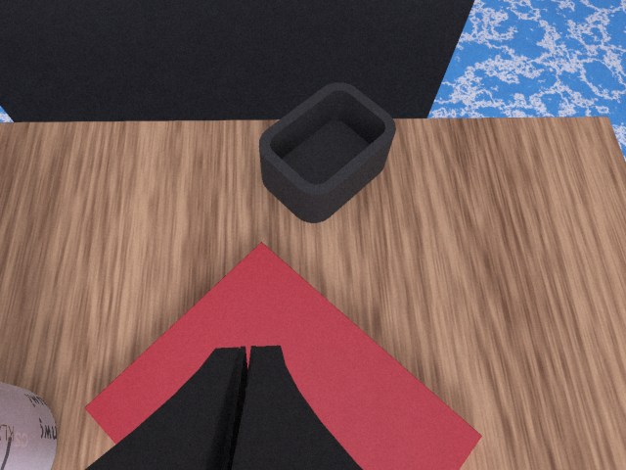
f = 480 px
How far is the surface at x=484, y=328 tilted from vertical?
approximately 90°
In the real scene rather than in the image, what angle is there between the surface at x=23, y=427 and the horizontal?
approximately 90°
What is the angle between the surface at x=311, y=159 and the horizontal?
approximately 0°
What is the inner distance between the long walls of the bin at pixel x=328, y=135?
approximately 4.4 centimetres
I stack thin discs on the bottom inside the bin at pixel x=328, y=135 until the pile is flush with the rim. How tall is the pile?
approximately 3.0 centimetres
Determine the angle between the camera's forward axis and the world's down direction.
approximately 25°
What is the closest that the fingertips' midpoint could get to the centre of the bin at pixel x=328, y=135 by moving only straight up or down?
approximately 16.5 centimetres
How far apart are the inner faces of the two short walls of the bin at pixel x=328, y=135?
approximately 6.6 centimetres
